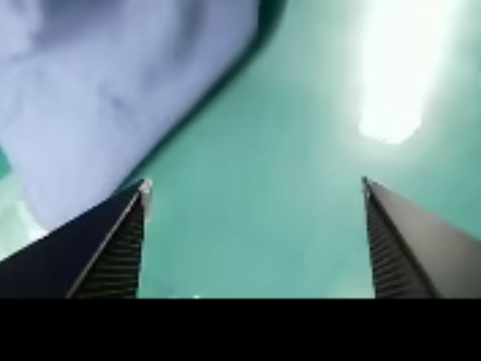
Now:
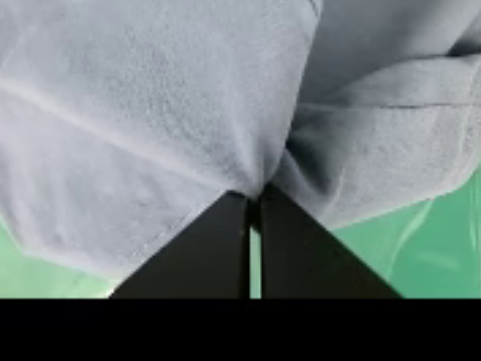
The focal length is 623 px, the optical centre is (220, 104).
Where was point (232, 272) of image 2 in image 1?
on the gripper
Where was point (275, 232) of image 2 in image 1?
on the gripper
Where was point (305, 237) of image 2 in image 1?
on the gripper
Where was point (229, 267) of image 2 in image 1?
on the gripper
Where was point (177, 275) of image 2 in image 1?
on the gripper
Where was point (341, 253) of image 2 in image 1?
on the gripper
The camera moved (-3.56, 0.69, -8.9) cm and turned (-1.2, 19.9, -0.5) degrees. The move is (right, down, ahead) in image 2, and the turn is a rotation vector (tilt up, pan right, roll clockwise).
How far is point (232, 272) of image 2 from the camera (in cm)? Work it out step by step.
In image 1: it moves with the camera, so can't triangulate
Depth ≈ 11.3 cm
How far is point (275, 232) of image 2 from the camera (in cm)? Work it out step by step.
In image 1: it moves with the camera, so can't triangulate
Depth ≈ 13.6 cm
